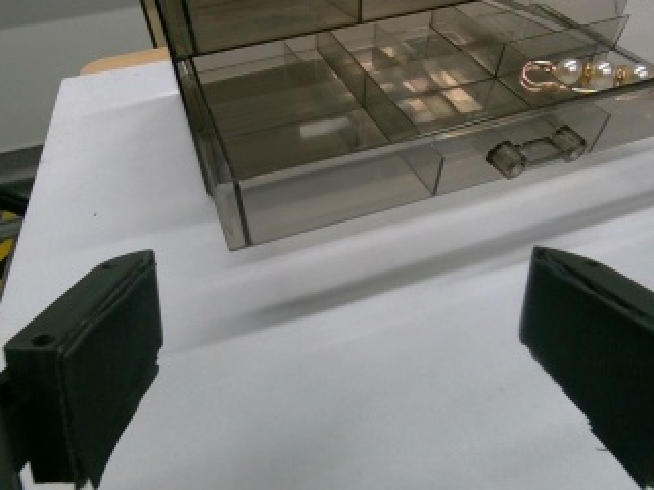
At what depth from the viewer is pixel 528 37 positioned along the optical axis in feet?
0.749

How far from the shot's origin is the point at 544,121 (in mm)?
165

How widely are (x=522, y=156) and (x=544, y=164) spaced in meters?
0.014

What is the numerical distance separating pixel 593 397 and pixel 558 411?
0.250 feet

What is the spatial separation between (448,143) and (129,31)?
1308 millimetres

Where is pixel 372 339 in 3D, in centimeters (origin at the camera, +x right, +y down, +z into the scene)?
(1.7, 3.5, 16.5)

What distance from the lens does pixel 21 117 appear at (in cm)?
119.8

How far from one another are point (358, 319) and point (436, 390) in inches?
1.49

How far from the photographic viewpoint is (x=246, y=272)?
7.46 inches

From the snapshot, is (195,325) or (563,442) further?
(195,325)

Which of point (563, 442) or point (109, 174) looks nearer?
point (563, 442)

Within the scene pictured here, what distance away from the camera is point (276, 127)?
0.206 meters

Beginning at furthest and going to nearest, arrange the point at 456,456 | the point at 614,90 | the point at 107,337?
the point at 614,90, the point at 456,456, the point at 107,337

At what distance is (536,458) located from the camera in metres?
0.134

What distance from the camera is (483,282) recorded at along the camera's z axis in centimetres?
18.2

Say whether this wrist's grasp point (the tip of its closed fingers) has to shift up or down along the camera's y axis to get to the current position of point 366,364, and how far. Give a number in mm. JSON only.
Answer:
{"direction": "down", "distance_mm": 35}

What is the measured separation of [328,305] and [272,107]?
3.86 inches

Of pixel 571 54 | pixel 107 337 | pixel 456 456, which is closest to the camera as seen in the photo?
pixel 107 337

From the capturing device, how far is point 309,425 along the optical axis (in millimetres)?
142

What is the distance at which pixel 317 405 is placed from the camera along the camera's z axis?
147 millimetres

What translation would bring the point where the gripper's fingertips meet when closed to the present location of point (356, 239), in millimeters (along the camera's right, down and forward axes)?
(12, -10, 88)

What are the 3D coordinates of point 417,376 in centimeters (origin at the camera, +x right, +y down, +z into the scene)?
(3.1, 4.5, 15.4)

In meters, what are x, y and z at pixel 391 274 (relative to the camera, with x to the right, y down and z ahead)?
(0.026, 0.012, 0.187)

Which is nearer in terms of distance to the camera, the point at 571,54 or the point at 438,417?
the point at 438,417

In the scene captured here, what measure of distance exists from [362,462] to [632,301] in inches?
3.61

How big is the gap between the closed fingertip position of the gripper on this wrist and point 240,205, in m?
0.044

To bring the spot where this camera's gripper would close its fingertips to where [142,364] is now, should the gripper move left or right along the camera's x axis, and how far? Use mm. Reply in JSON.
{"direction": "left", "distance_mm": 38}
